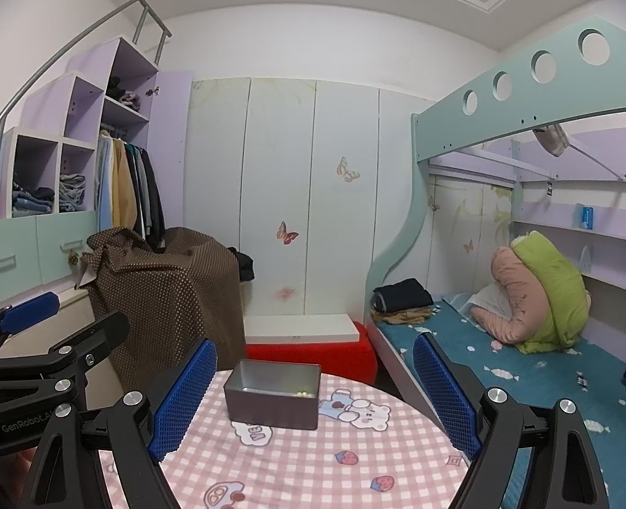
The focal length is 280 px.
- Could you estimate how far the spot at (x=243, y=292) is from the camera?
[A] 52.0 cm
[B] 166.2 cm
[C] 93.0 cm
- [B] 166.2 cm
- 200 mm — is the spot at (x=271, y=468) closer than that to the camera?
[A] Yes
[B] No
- [B] No
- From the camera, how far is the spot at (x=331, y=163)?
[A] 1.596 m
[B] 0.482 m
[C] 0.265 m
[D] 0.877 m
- [A] 1.596 m
